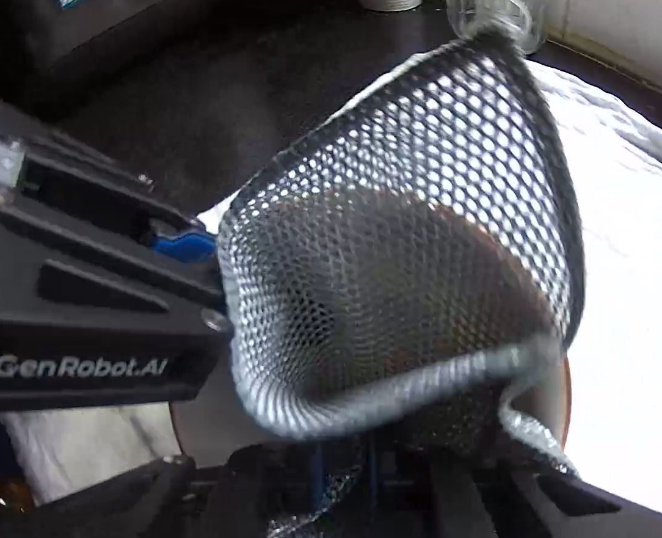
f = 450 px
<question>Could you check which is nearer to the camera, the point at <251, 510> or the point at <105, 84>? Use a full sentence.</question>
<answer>Between the point at <105, 84> and the point at <251, 510>, the nearer to the camera turns out to be the point at <251, 510>.</answer>
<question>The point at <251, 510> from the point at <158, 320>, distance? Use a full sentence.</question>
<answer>The segment joining the point at <251, 510> and the point at <158, 320> has a length of 3.8 cm.</answer>
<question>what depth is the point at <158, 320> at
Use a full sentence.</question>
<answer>From the lens, the point at <158, 320> is about 8.0 cm away.</answer>
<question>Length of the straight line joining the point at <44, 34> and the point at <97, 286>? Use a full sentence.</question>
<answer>Between the point at <44, 34> and the point at <97, 286>, the distance is 37.8 cm.</answer>
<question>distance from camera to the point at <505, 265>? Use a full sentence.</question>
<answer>The point at <505, 265> is at a depth of 6.8 cm.</answer>
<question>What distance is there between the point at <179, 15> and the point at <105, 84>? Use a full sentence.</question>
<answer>The point at <179, 15> and the point at <105, 84> are 10.2 cm apart.</answer>
